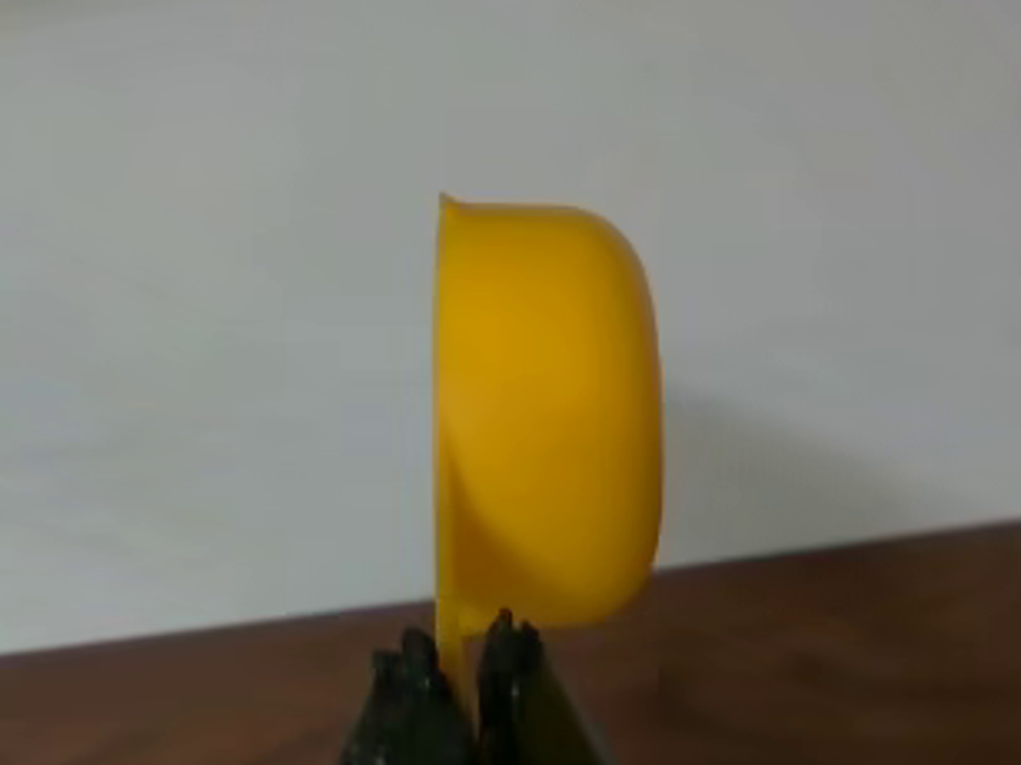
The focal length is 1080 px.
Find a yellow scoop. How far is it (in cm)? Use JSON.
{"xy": [547, 367], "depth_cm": 10.3}
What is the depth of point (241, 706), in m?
0.561
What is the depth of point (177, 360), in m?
0.495
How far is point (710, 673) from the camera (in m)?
0.538
